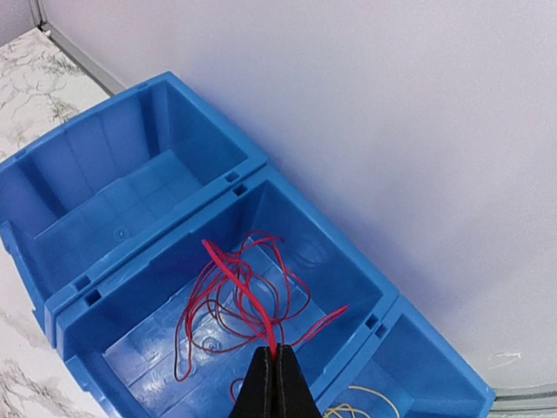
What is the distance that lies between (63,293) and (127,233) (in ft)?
0.475

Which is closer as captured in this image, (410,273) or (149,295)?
(149,295)

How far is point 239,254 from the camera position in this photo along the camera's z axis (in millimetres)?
314

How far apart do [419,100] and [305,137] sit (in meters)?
0.105

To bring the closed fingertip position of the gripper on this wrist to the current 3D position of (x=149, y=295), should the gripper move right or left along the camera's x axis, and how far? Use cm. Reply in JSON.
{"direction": "left", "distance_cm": 10.3}

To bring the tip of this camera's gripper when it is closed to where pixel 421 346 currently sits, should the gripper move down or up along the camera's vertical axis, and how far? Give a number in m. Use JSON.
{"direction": "down", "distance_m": 0.065}

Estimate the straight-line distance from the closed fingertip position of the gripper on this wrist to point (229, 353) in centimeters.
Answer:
19.9

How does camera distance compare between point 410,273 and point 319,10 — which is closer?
point 319,10

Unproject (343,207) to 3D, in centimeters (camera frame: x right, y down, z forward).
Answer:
(6.6, 0.1, 26.9)

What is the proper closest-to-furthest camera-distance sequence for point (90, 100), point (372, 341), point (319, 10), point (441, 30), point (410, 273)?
point (441, 30)
point (319, 10)
point (372, 341)
point (410, 273)
point (90, 100)

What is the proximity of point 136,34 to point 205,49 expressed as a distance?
5.25 inches

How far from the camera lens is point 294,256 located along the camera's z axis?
0.279 metres

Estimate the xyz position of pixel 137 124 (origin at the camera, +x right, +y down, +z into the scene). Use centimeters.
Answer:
(-14.2, -8.8, 29.1)

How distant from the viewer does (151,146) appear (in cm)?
33.4

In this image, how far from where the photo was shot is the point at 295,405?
0.061 metres

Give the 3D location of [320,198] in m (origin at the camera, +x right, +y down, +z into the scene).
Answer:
(0.047, -0.008, 0.281)

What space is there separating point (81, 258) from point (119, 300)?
0.127 metres

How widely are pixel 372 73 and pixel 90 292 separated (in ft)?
0.760

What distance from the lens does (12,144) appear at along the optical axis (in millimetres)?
322

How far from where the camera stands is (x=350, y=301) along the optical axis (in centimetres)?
25.2

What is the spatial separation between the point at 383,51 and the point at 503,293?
217 mm

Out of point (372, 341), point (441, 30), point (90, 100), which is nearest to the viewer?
point (441, 30)

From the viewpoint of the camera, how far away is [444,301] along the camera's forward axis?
0.832 feet

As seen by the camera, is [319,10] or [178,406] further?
[178,406]

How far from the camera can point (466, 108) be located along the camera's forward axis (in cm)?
14.3

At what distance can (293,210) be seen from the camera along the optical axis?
24.1 centimetres

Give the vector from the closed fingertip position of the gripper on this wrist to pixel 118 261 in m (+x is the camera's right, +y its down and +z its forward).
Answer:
(-0.102, -0.016, 0.085)
